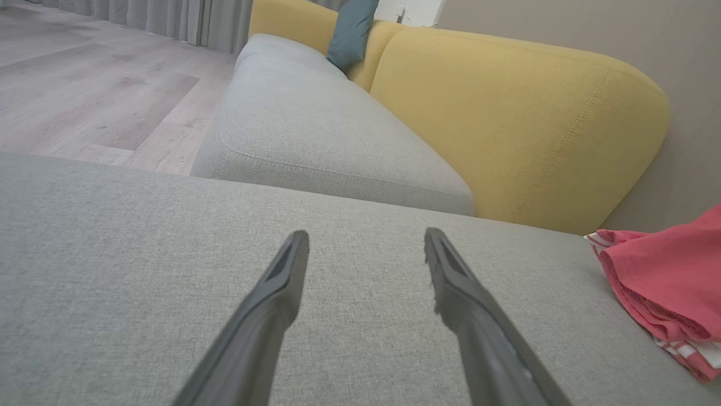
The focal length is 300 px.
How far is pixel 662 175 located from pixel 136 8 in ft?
12.64

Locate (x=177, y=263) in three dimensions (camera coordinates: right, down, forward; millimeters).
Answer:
(-119, 39, 192)

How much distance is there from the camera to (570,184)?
59.2cm

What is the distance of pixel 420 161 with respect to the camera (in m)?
0.64

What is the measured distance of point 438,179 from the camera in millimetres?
614

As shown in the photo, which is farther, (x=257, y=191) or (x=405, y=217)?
(x=405, y=217)

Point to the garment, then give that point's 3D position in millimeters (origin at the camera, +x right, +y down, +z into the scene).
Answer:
(686,273), at (345, 74, 290)

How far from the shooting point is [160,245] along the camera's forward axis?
0.661 ft

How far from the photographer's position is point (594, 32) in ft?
2.70

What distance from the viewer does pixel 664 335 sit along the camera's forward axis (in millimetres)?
258

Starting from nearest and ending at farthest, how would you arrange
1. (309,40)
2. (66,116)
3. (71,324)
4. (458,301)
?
(458,301) → (71,324) → (66,116) → (309,40)

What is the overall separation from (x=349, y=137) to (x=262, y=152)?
187 millimetres

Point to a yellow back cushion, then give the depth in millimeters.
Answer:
[509, 115], 661 millimeters

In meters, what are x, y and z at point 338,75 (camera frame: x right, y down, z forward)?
(-0.105, -0.616, 1.458)

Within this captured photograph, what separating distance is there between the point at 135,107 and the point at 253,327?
5.237 feet

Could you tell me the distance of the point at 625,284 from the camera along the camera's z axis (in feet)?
0.99

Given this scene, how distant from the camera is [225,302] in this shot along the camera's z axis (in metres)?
0.18

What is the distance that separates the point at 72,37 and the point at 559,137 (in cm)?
281.0
